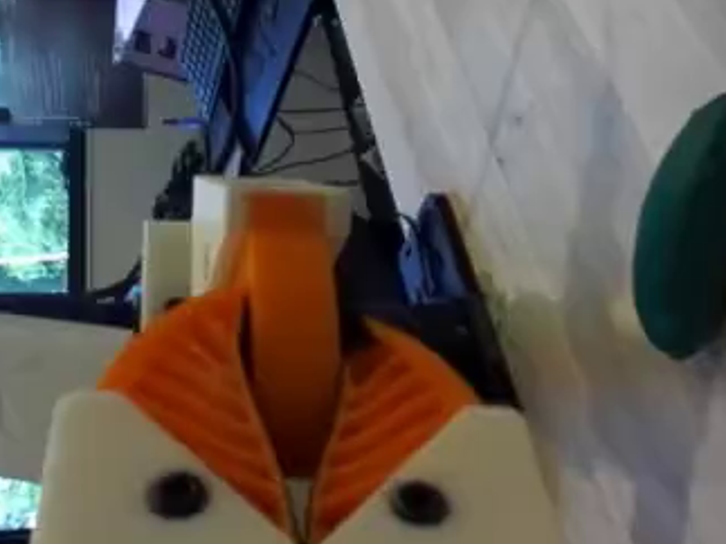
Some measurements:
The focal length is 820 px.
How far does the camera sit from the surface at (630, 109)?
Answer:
Looking through the camera, the surface at (630, 109) is about 34.0 cm away.
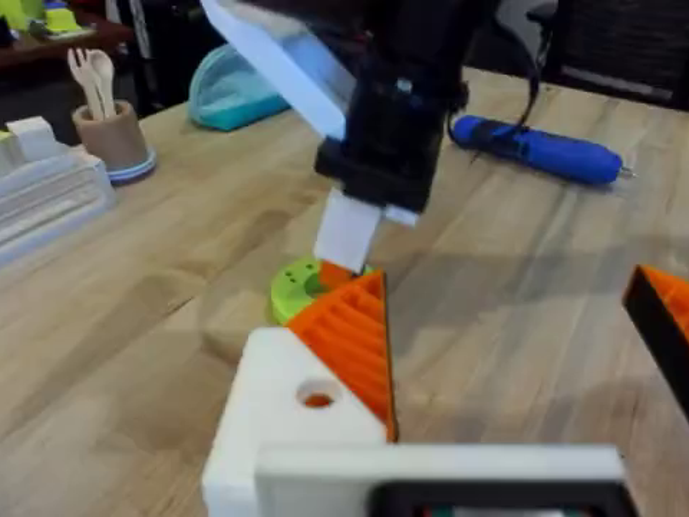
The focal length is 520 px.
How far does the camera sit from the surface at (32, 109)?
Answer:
Looking through the camera, the surface at (32, 109) is about 282.4 cm away.
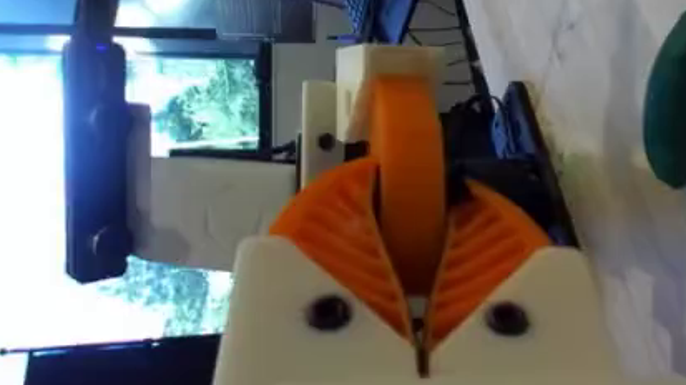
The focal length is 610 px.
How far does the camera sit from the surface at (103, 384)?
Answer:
Looking through the camera, the surface at (103, 384) is about 191.6 cm away.
